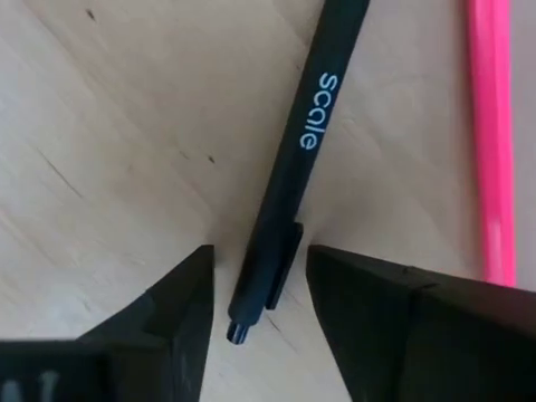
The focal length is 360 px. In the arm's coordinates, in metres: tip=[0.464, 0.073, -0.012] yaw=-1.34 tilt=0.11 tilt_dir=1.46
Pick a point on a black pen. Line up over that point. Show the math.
Black pen: pixel (298, 168)
Spot straight below the gripper: (272, 258)
Offset right in the image ≈ 0.006 m
Offset up in the image ≈ 0.031 m
Image right, in the arm's axes = (cos(yaw), sin(yaw)) = (cos(-1.34), sin(-1.34)) = (0.229, -0.973)
Image up, in the arm's axes = (-sin(yaw), cos(yaw)) = (0.973, 0.229)
Move = offset right * image right + offset up * image up = 0.006 * (0.229, -0.973) + 0.031 * (0.973, 0.229) = (0.032, 0.001) m
New position = tip + move = (0.464, 0.073) + (0.032, 0.001) = (0.496, 0.074) m
Length of the move = sqrt(0.032^2 + 0.001^2) = 0.032 m
Lined up already (within 0.02 m)? 0.032 >= 0.02, so no
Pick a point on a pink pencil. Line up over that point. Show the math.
Pink pencil: pixel (493, 133)
Spot straight below the gripper: (272, 258)
Offset right in the image ≈ 0.053 m
Offset up in the image ≈ 0.040 m
Image right, in the arm's axes = (cos(yaw), sin(yaw)) = (cos(-1.34), sin(-1.34)) = (0.229, -0.973)
Image up, in the arm's axes = (-sin(yaw), cos(yaw)) = (0.973, 0.229)
Move = offset right * image right + offset up * image up = 0.053 * (0.229, -0.973) + 0.040 * (0.973, 0.229) = (0.051, -0.042) m
New position = tip + move = (0.464, 0.073) + (0.051, -0.042) = (0.515, 0.031) m
Length of the move = sqrt(0.051^2 + (-0.042)^2) = 0.066 m
Lined up already (within 0.02 m)? 0.066 >= 0.02, so no
